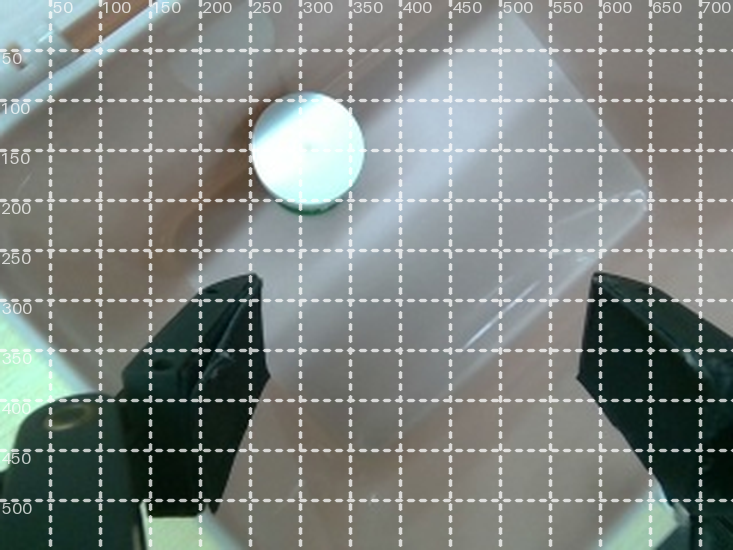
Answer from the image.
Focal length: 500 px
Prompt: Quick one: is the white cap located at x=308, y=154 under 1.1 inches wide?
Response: no

